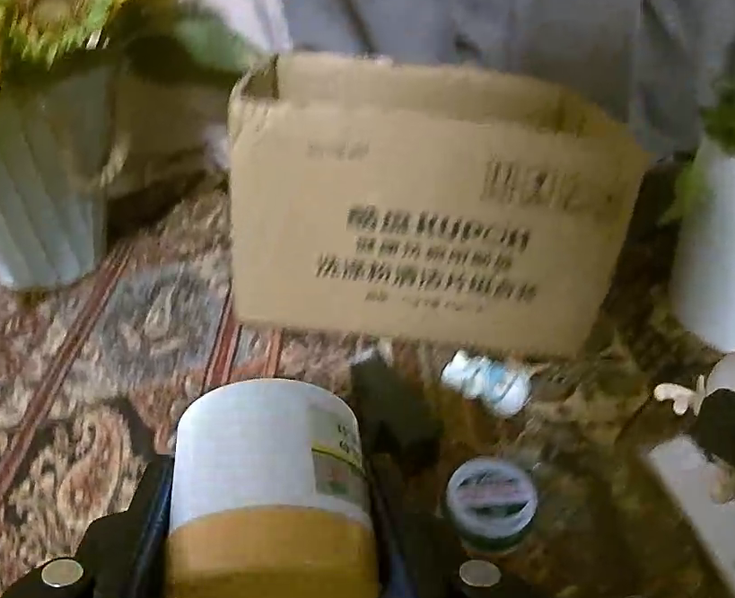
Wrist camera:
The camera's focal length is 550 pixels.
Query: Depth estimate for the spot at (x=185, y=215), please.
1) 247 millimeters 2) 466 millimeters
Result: 2
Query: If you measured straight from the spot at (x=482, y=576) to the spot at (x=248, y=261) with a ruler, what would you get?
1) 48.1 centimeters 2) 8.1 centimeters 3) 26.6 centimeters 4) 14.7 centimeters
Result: 3
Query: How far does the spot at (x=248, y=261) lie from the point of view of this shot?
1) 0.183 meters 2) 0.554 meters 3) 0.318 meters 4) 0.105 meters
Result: 3
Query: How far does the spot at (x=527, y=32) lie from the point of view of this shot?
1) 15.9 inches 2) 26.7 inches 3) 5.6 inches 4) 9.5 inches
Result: 1
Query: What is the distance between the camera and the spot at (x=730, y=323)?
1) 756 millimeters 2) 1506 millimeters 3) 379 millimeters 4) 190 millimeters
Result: 3
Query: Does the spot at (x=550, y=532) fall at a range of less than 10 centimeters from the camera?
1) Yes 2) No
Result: 2
